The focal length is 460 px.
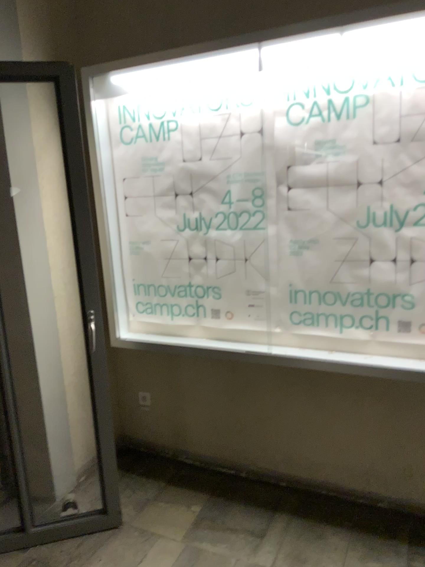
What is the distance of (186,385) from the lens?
8.76 ft

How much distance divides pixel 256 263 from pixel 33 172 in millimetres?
1144

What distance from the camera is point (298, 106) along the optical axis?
6.86ft

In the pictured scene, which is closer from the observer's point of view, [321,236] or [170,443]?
[321,236]

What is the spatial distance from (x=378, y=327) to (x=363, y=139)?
840 mm

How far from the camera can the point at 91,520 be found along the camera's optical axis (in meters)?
2.20

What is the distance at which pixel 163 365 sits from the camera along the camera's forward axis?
2715 millimetres

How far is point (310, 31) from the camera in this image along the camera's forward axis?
1.94 meters

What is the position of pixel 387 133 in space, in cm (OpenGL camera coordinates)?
(74, 61, -195)

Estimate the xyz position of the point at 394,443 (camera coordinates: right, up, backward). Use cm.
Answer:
(87, -79, -221)

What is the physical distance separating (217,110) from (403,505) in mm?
2109

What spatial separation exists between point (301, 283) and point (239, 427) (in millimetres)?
913

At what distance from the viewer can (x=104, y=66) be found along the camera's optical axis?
235 cm

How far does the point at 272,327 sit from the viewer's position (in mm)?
2348

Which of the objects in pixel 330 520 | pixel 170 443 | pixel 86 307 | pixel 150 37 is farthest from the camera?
pixel 170 443

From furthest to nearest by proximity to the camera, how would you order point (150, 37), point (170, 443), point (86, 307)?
1. point (170, 443)
2. point (150, 37)
3. point (86, 307)

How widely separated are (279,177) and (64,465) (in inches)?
74.5

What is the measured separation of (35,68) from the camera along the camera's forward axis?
73.7 inches

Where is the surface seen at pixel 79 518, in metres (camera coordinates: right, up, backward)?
(-0.62, -1.14, -2.19)

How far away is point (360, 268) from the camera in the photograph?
82.8 inches

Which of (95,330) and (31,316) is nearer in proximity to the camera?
(95,330)

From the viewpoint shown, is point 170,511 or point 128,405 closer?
point 170,511

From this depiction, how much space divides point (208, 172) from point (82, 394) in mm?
1425
